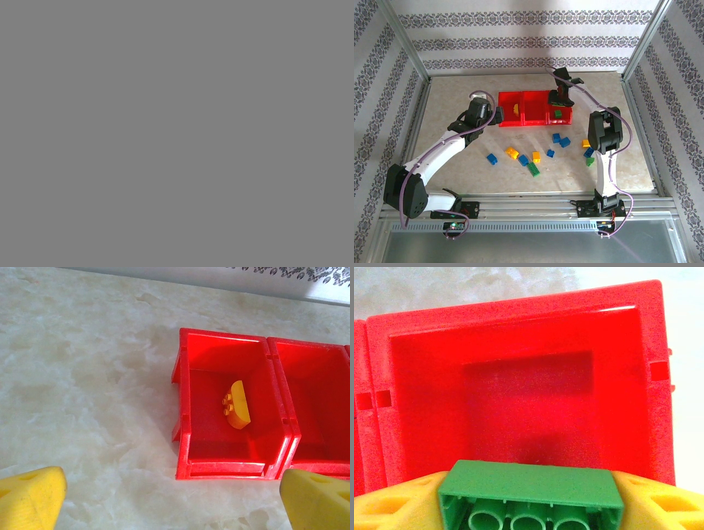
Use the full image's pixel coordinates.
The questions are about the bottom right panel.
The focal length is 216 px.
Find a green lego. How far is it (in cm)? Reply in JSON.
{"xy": [529, 483], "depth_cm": 7.2}
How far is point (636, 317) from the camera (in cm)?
8.3
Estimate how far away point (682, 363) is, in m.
0.155
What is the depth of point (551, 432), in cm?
16.2
